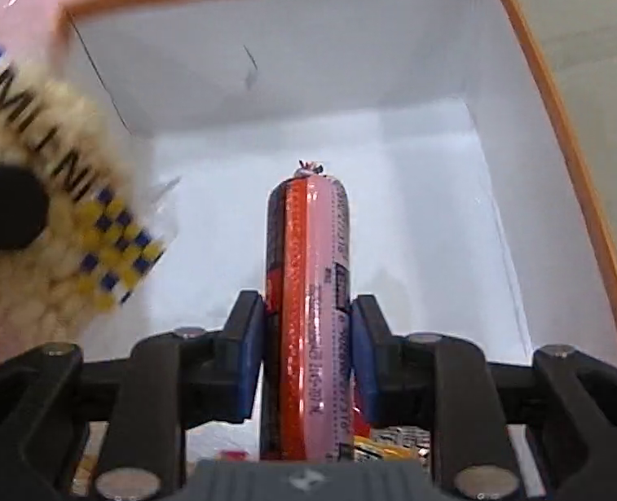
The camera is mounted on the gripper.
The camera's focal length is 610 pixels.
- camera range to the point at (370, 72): 0.325m.
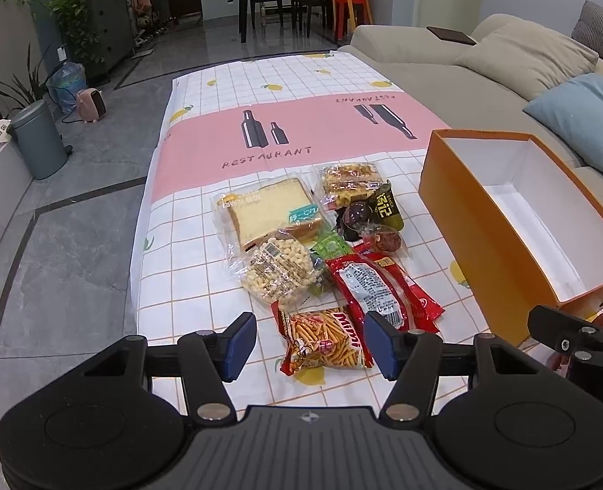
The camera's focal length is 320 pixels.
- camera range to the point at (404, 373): 0.075m.
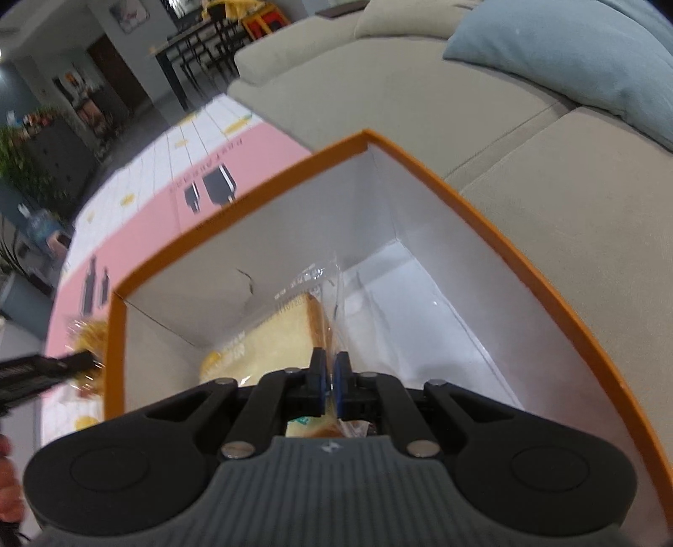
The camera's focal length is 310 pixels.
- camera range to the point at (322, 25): 0.749m.
